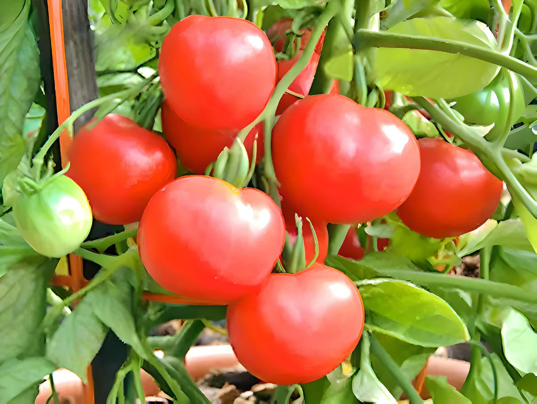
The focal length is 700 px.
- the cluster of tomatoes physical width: 19.5 cm.
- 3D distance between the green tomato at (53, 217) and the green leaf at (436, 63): 20.9 cm.
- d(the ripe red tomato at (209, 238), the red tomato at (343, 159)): 7.8 cm.
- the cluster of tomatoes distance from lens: 32.4 cm.
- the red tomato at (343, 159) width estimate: 7.5 cm.
